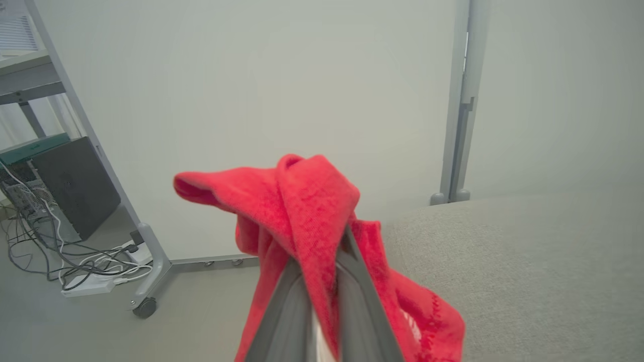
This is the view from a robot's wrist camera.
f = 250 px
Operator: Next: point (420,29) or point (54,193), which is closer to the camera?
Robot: point (420,29)
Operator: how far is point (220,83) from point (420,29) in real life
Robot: roughly 491 millimetres
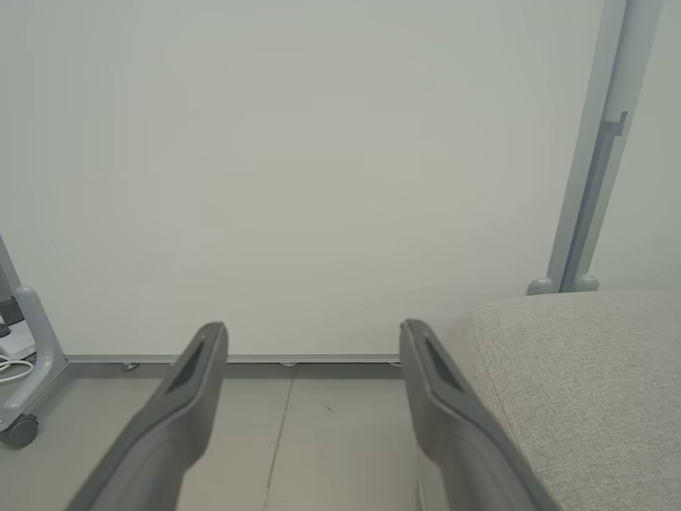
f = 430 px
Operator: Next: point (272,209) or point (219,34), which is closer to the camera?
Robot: point (219,34)
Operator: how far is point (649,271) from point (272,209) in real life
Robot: roughly 653 millimetres
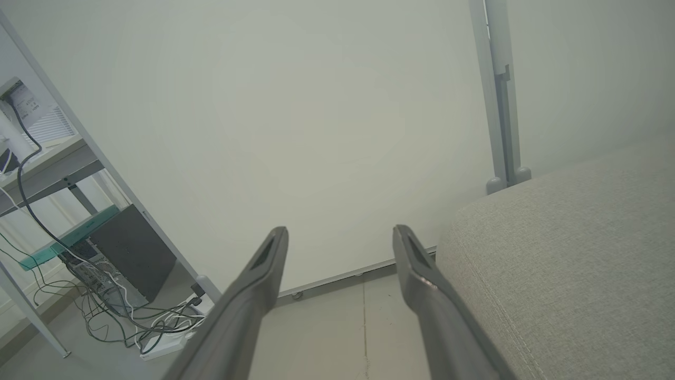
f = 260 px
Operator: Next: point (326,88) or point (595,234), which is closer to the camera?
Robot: point (595,234)
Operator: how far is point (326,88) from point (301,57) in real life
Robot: roughly 83 millimetres
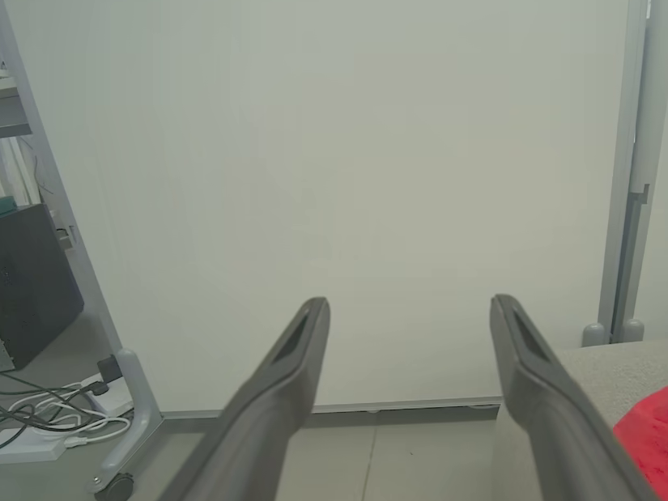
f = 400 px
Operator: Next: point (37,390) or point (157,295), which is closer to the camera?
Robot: point (157,295)
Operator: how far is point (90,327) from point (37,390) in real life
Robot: roughly 462 millimetres
